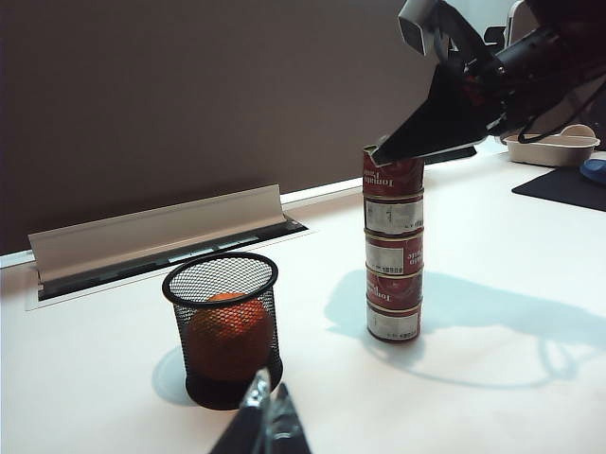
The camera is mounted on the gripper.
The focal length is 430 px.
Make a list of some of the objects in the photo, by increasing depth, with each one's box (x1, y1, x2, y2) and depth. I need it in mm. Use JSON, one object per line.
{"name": "black mesh cup", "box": [162, 253, 282, 410], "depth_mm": 310}
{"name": "orange ball", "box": [186, 293, 274, 381], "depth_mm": 327}
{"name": "red tin can", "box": [363, 146, 424, 197], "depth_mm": 350}
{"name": "red tin can", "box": [364, 191, 423, 236], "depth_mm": 363}
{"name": "red tin can", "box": [365, 231, 423, 276], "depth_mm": 374}
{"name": "red tin can", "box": [366, 269, 422, 310], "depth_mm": 388}
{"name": "red tin can", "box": [366, 302, 421, 341], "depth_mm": 401}
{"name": "black mat", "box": [512, 167, 606, 211], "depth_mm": 824}

